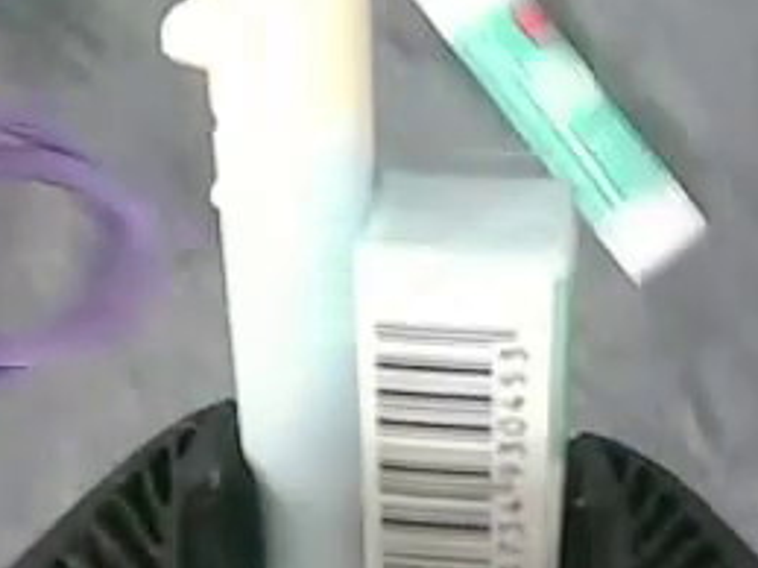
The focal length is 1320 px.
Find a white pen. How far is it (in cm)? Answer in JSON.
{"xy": [270, 136], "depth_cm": 10.9}
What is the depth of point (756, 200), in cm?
28.3
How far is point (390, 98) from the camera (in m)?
0.280
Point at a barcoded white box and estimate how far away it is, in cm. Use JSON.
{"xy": [466, 484], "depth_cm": 11.7}
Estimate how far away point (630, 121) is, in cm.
28.2
